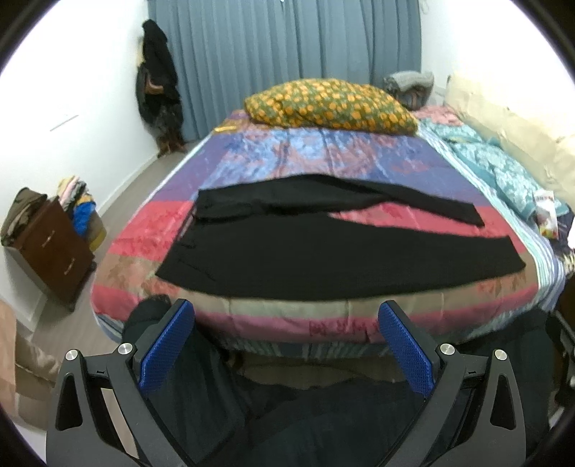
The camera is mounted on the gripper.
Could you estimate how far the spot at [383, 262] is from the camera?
around 39.9 cm
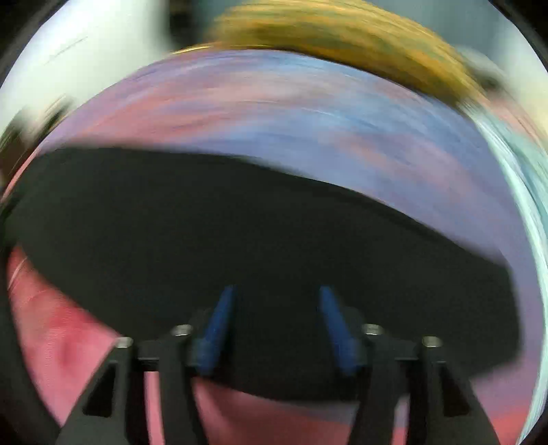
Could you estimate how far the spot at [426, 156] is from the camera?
around 21.9 cm
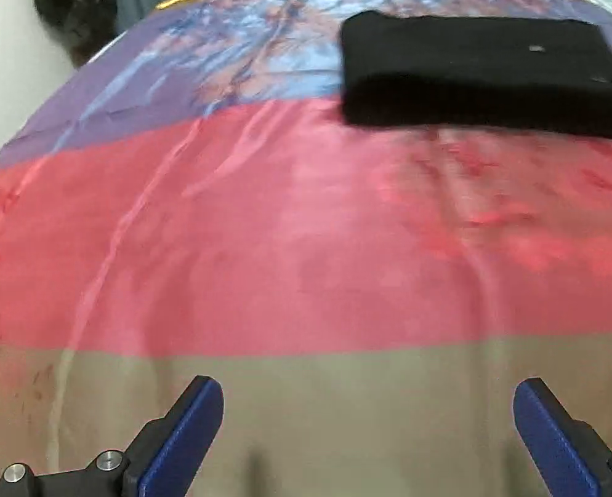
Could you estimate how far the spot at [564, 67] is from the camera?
around 25.7 cm
